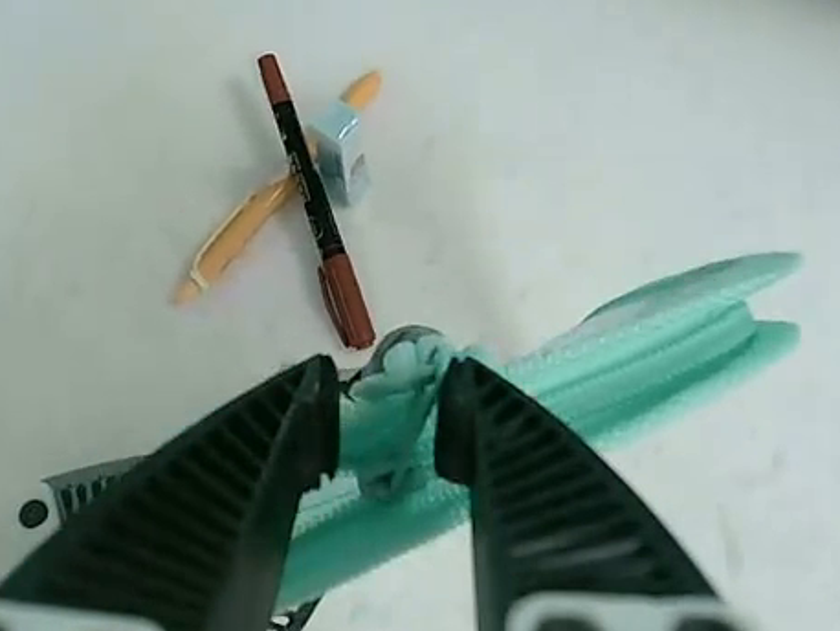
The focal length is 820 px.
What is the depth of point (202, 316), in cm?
34.5
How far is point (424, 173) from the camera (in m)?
0.367
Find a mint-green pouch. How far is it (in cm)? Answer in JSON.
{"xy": [591, 378], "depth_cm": 16.9}
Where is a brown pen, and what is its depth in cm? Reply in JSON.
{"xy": [338, 281], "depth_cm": 33.2}
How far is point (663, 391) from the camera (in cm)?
17.5
